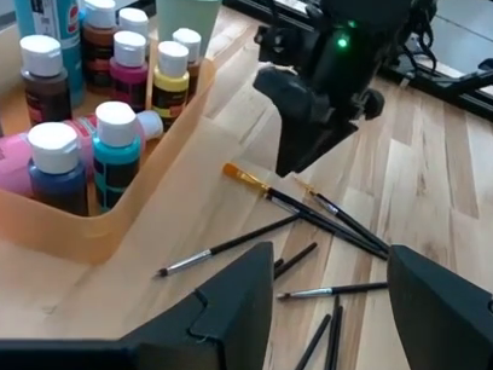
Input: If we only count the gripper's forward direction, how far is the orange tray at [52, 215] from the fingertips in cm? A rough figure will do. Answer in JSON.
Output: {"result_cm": 14}
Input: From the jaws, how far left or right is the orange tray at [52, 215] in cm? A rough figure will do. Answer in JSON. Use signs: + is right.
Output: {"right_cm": -17}
